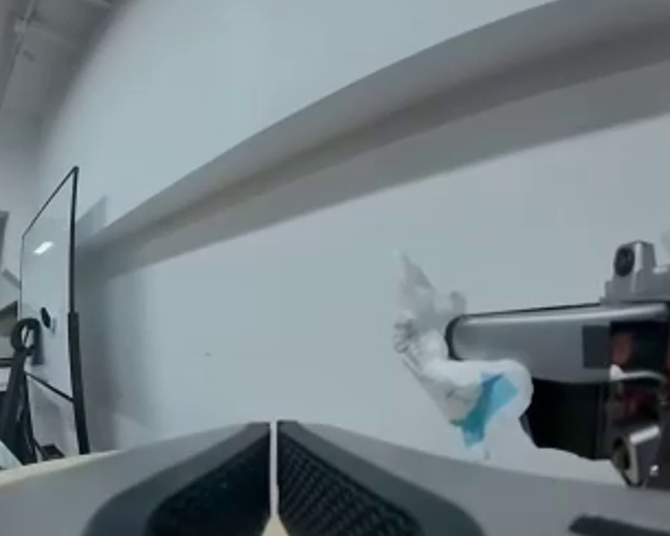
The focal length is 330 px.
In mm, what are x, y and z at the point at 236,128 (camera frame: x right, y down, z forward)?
(-227, -334, 725)

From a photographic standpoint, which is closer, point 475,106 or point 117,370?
point 475,106

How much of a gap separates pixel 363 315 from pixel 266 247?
1.083ft

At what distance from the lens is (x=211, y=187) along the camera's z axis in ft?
3.057

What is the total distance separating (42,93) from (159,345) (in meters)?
2.785

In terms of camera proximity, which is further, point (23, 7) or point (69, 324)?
point (23, 7)

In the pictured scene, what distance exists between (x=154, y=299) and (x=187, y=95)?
769mm

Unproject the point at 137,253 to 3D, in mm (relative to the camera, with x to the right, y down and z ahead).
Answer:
(-849, -62, 1267)

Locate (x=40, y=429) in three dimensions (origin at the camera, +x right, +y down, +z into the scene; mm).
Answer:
(-2768, 1617, 2243)

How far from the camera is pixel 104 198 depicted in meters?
1.141

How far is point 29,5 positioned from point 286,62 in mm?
2137

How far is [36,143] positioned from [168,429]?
3.161 m

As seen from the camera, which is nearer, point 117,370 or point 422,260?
point 422,260

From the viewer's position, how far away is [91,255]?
151.5 centimetres

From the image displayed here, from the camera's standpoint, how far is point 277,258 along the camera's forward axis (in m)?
0.845

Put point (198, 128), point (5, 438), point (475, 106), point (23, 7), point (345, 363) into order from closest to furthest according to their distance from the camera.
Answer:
1. point (475, 106)
2. point (345, 363)
3. point (198, 128)
4. point (5, 438)
5. point (23, 7)

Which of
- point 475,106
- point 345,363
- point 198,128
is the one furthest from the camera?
point 198,128

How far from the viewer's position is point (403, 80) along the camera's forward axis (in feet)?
1.872

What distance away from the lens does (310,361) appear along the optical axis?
0.771 meters

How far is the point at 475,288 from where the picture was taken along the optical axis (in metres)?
0.594

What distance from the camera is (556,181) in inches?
20.79

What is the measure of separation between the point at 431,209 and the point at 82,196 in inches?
62.69

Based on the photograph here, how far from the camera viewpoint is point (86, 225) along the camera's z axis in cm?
124.5
